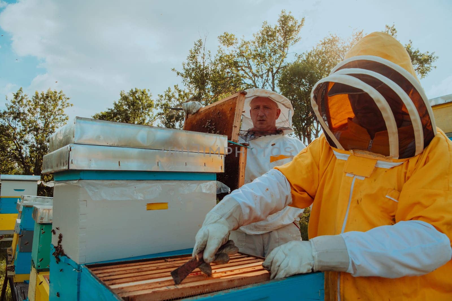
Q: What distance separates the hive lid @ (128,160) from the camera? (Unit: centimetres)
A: 113.8 centimetres
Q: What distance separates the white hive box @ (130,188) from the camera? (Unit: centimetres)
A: 116.4 centimetres
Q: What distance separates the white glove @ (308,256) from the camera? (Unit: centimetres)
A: 95.0 centimetres
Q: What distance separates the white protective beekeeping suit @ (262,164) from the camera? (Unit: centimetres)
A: 195.4 centimetres
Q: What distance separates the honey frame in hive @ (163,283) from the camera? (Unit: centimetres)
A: 84.5 centimetres
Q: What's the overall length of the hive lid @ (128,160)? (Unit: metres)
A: 0.563 metres
